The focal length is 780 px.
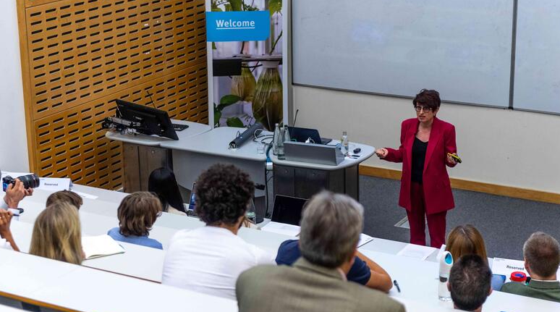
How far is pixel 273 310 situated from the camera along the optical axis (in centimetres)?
196

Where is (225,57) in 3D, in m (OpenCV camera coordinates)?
(-0.58, -1.05, 8.35)

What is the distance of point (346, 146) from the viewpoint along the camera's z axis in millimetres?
6344

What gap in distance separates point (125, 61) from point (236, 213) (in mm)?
5083

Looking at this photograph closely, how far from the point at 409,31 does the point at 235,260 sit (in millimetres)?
5375

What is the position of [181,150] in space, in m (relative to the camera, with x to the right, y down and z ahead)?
(-0.85, -0.05, 6.74)

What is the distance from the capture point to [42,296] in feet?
9.04

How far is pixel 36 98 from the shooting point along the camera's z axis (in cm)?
643

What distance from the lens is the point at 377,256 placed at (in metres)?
4.01

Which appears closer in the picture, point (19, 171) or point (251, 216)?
point (251, 216)

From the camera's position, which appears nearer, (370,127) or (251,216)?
(251,216)

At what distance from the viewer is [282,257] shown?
285 centimetres

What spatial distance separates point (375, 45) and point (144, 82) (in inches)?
91.4

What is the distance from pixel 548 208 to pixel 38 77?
4.55m

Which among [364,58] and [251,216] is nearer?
[251,216]

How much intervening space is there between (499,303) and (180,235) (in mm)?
1321

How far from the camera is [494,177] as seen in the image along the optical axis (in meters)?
7.42

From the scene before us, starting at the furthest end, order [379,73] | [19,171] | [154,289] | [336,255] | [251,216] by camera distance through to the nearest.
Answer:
1. [379,73]
2. [19,171]
3. [251,216]
4. [154,289]
5. [336,255]

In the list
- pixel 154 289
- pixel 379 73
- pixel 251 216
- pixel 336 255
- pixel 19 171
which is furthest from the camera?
pixel 379 73

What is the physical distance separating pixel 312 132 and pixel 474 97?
6.45 feet

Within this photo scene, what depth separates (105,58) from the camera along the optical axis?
7.20m

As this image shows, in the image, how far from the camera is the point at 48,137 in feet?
21.6

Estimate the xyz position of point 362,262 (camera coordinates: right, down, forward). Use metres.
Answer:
(0.30, 0.38, 2.79)
